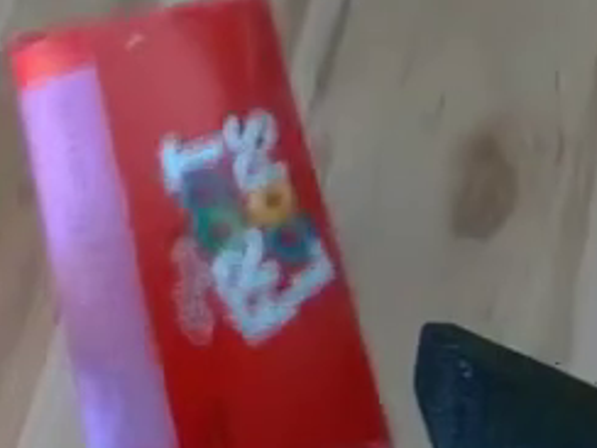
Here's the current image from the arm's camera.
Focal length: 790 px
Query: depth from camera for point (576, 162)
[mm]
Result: 258 mm.
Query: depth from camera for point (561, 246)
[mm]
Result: 252 mm.
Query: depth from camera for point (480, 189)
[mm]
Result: 251 mm.
